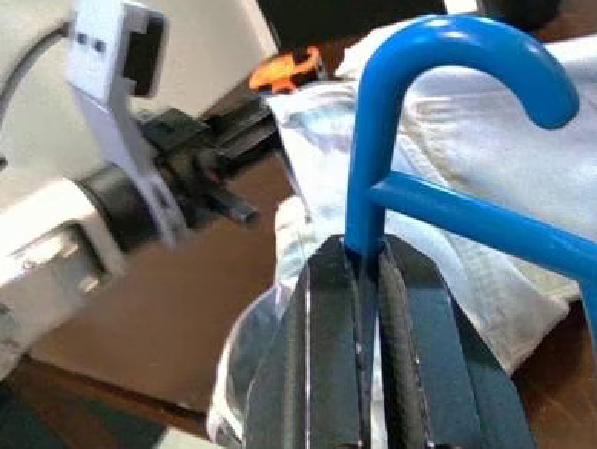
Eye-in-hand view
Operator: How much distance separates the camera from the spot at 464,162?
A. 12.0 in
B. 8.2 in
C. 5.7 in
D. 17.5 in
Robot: A
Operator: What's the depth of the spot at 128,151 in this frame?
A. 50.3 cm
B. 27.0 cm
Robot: B
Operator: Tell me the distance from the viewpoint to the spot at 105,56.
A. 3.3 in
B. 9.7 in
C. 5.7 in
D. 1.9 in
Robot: B
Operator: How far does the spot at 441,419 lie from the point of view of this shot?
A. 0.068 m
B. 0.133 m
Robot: A
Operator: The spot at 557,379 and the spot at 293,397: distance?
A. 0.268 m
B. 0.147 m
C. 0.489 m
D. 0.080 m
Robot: A
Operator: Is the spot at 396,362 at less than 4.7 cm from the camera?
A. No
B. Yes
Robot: A
